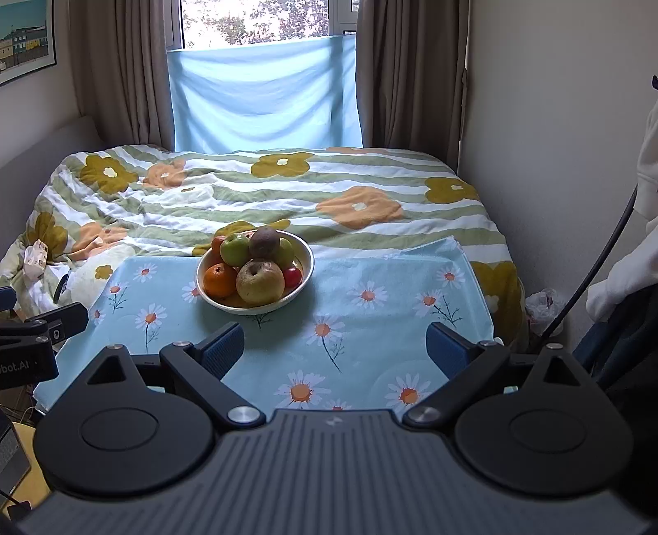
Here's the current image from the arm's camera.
more distant of the spot at (236, 435) / the cherry-red fruit near (293, 276)	cherry-red fruit near (293, 276)
the russet apple near (260, 282) z distance from camera (centimeters)	42
the spot at (188, 250) distance to camera (centimeters)	87
viewer distance to the spot at (417, 124) (centimeters)	147
